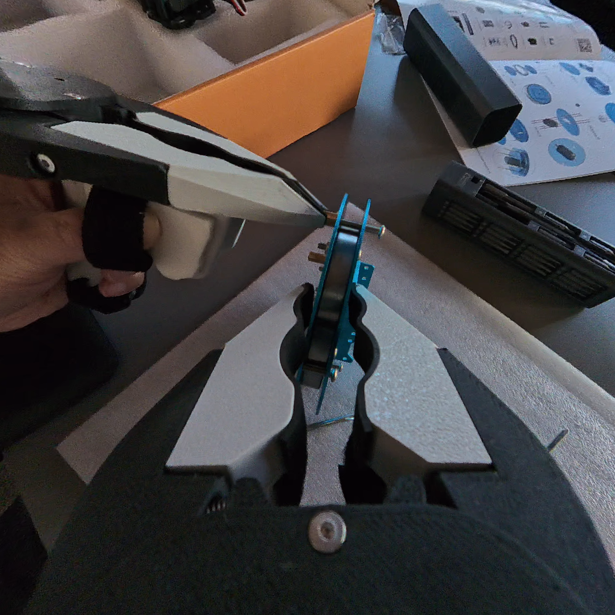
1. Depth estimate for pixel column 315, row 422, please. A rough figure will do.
The camera is 21 centimeters from pixel column 315, row 422.
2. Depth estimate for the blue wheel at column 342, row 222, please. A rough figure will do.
The camera is 14 centimeters from the blue wheel at column 342, row 222.
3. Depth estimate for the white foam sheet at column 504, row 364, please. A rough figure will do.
The camera is 23 centimeters from the white foam sheet at column 504, row 364.
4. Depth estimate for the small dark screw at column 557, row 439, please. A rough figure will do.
The camera is 20 centimeters from the small dark screw at column 557, row 439.
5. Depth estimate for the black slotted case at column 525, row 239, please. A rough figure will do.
The camera is 24 centimeters from the black slotted case at column 525, row 239.
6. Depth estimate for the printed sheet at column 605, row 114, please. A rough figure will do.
The camera is 34 centimeters from the printed sheet at column 605, row 114.
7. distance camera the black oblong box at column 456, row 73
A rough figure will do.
32 centimeters from the camera.
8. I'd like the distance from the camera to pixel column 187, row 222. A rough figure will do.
Looks like 14 centimeters.
